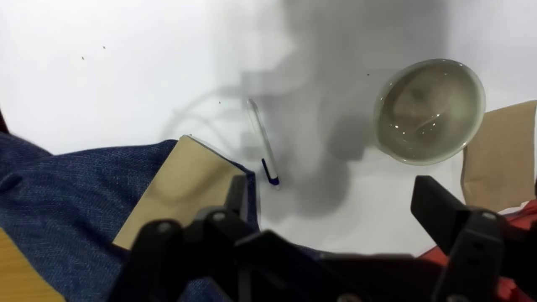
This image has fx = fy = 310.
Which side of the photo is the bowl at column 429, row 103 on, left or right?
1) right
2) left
1) right

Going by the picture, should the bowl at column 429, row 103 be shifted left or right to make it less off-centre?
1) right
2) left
2) left

